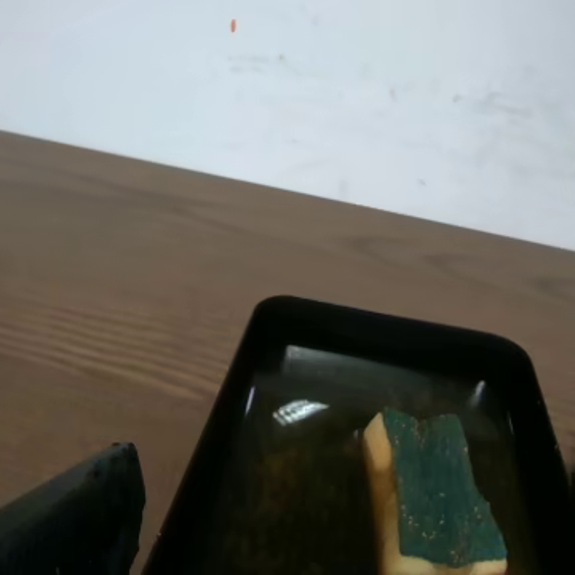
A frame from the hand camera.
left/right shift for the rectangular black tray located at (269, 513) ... Left: 4.5 cm.
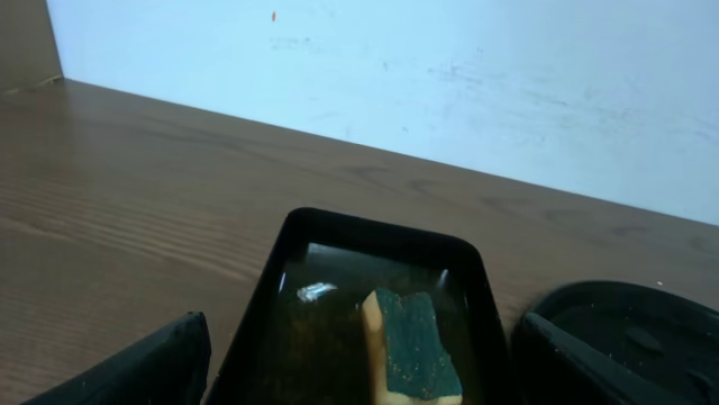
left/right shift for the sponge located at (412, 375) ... Right: 3.3 cm.
